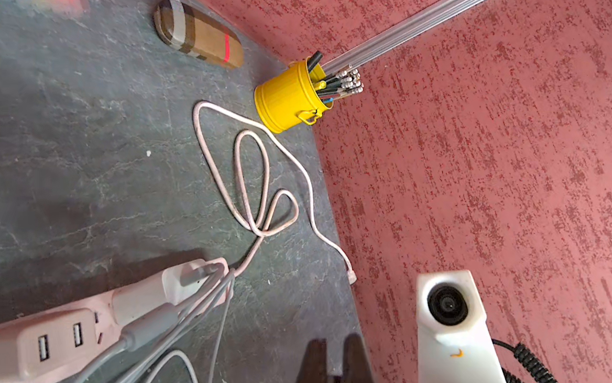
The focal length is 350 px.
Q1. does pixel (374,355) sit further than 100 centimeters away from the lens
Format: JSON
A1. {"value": false}

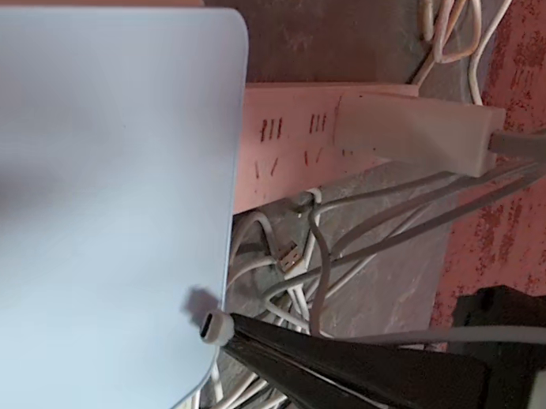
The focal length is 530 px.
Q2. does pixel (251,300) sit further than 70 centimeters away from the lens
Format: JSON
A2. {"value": false}

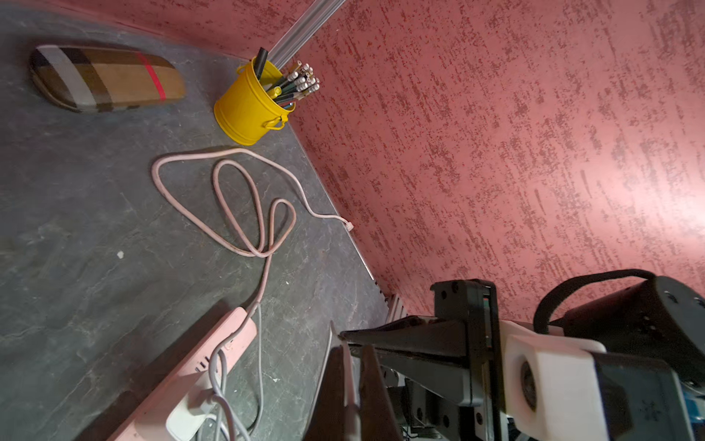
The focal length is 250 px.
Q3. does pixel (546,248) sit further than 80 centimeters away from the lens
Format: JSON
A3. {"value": false}

